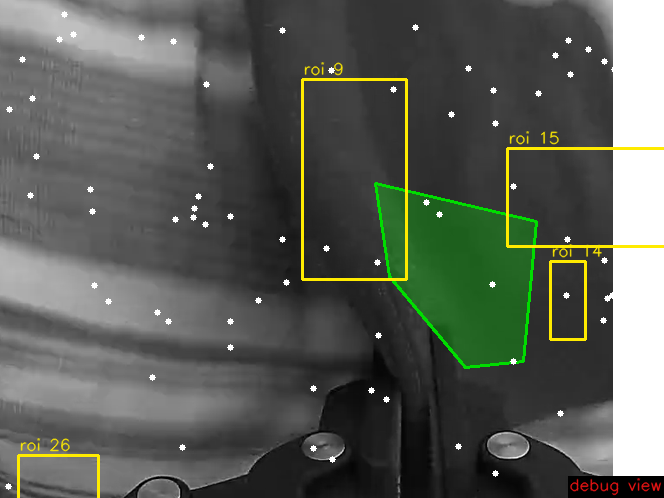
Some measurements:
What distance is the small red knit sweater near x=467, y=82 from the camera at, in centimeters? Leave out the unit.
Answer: 17.6
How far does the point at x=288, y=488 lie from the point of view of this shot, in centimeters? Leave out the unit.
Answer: 7.2
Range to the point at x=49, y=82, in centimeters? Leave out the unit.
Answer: 13.6
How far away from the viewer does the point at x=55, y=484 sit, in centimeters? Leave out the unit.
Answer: 11.5
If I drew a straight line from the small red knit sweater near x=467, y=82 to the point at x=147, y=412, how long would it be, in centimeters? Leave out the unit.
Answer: 14.8
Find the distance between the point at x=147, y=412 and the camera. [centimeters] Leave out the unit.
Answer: 13.1
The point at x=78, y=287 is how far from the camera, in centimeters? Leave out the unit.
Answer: 13.2
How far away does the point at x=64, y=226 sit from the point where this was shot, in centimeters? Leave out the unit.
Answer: 13.3
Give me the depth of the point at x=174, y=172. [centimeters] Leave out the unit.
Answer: 14.7
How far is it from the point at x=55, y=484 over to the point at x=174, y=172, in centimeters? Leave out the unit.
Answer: 9.0
